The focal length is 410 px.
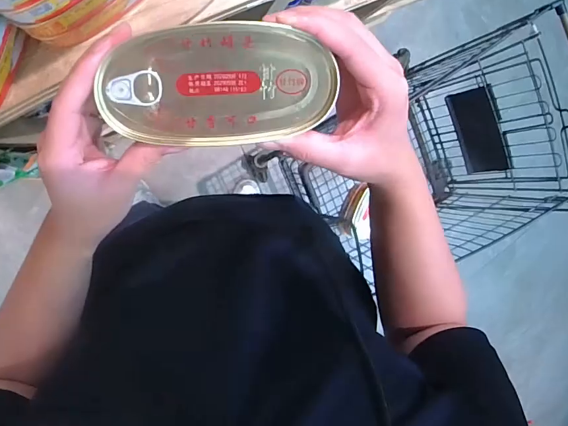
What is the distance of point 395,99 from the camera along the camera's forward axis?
244 mm

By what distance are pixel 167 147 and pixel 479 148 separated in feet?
3.222

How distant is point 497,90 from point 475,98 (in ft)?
0.242

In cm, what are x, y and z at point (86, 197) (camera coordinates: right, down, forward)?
(-13.0, -0.9, 24.6)

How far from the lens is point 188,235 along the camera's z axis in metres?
0.401

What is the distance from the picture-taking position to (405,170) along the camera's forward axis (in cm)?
29.8

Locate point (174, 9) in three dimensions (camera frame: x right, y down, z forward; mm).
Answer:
(-90, -183, 322)

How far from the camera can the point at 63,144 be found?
21.2cm

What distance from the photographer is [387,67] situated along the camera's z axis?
23.4 centimetres

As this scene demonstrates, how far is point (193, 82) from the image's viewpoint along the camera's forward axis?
0.222 metres

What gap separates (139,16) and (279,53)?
0.583 feet

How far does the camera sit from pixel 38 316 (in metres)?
0.291

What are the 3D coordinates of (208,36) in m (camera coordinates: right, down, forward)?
(-0.039, -0.101, 0.214)

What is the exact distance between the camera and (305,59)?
23.3cm

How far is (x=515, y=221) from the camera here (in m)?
0.872

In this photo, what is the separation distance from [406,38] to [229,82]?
1550mm

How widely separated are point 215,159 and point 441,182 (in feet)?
2.600
